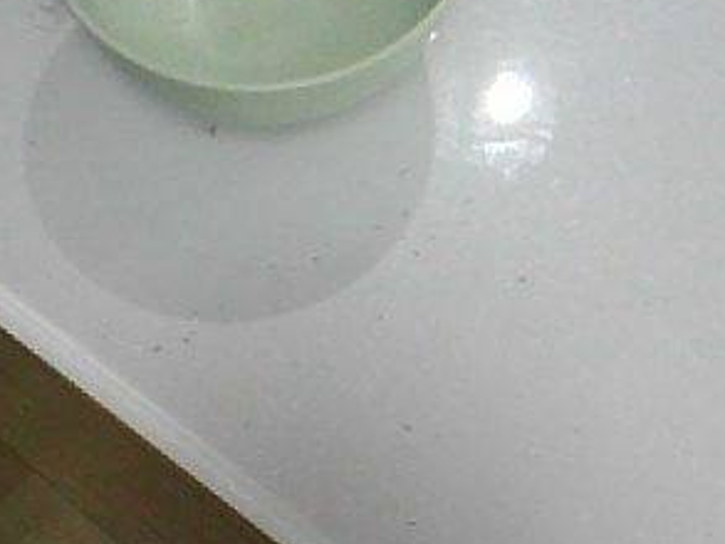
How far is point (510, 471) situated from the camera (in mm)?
365

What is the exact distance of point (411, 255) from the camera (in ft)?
1.29

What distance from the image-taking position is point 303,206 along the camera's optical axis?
0.40m

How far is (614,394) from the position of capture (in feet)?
1.23

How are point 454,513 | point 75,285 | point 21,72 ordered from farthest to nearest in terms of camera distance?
point 21,72, point 75,285, point 454,513

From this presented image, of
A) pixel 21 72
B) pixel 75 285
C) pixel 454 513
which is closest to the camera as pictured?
pixel 454 513

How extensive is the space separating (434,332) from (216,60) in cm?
12.4

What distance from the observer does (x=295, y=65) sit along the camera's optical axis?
42.2 cm

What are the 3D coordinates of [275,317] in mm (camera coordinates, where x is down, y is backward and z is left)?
(14, -383, 27)

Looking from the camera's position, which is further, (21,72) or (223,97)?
(21,72)

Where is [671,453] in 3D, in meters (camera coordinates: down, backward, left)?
(0.054, -0.369, -0.092)

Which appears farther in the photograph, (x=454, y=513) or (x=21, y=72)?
(x=21, y=72)

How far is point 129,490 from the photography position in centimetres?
114.7

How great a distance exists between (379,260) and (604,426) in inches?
3.41

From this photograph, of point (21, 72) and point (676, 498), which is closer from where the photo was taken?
point (676, 498)

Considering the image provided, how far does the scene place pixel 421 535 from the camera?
0.36m

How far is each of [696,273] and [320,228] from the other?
120 millimetres

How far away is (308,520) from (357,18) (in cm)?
17.9

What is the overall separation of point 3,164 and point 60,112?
27 millimetres

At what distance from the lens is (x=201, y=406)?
1.213ft

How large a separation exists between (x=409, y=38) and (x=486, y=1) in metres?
0.09

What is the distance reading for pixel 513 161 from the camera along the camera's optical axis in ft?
1.34

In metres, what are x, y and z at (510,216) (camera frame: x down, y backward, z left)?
(-0.018, -0.400, -0.048)
